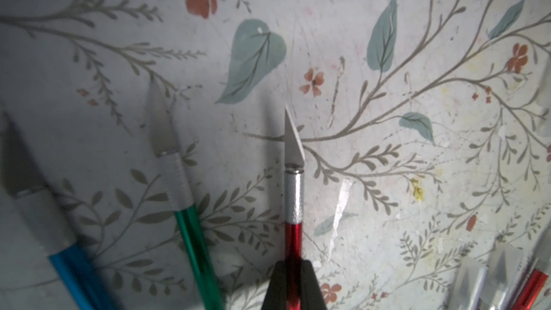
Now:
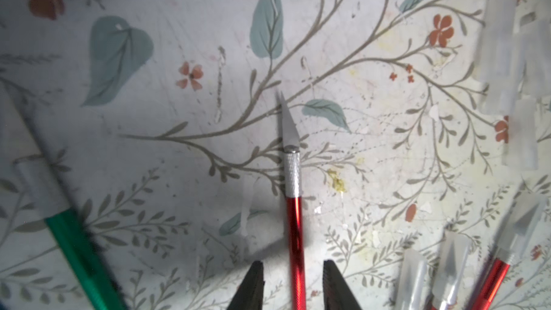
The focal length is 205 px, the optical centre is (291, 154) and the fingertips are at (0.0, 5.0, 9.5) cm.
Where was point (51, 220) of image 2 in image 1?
[178, 213]
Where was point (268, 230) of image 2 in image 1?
[355, 233]
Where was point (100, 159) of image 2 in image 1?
[224, 155]
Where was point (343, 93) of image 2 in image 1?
[434, 109]
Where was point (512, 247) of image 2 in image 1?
out of view
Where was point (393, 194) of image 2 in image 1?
[460, 205]
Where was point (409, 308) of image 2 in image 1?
out of view
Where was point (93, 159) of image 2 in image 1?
[218, 155]
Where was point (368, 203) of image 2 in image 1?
[439, 212]
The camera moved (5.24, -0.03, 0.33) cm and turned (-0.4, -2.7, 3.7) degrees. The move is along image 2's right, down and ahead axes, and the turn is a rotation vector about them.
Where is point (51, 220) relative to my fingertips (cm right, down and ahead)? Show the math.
Same point in image 1: (178, 213)
Lens distortion: small
Without the rotation = (178, 213) rotated by (0.4, 2.7, -3.7) degrees = (194, 217)
Parallax in x = 194 − 51 = 143 px
Pixels from centre = 194 − 291 = -97 px
Depth = (focal length × move right − pixels from centre × move ahead) / parallax = (205 × 5.24 − (-97) × 0.33) / 143 = (1074.2 − (-32.01)) / 143 = 1106.21 / 143 = 7.7 cm
Right of the camera ≈ -9.1 cm
Down from the camera ≈ 2.3 cm
Offset = (right, down, depth) − fingertips = (-9.1, 2.3, 7.7) − (0.0, 5.0, 9.5) = (-9.1, -2.7, -1.8) cm
Between the fingers? no
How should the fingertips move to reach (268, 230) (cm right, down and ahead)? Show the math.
Same point in image 1: (355, 233)
Lens distortion: small
Without the rotation = (355, 233) rotated by (0.4, 2.7, -3.7) degrees = (371, 228)
Parallax in x = 371 − 268 = 103 px
Pixels from centre = 371 − 291 = 80 px
Depth = (focal length × move right − pixels from centre × move ahead) / parallax = (205 × 5.24 − 80 × 0.33) / 103 = (1074.2 − 26.4) / 103 = 1047.8 / 103 = 10.2 cm
Right of the camera ≈ -1.1 cm
Down from the camera ≈ 3.5 cm
Offset = (right, down, depth) − fingertips = (-1.1, 3.5, 10.2) − (0.0, 5.0, 9.5) = (-1.1, -1.5, 0.7) cm
Between the fingers? maybe
